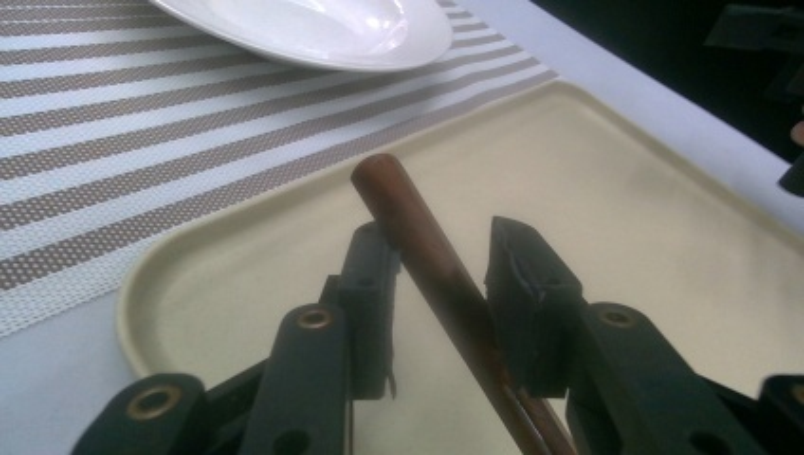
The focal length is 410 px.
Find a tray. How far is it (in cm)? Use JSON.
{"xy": [674, 251], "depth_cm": 25.8}
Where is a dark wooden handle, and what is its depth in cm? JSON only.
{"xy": [389, 194], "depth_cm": 8.8}
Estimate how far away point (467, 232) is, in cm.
20.5
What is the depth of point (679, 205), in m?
0.300
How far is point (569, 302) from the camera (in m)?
0.073
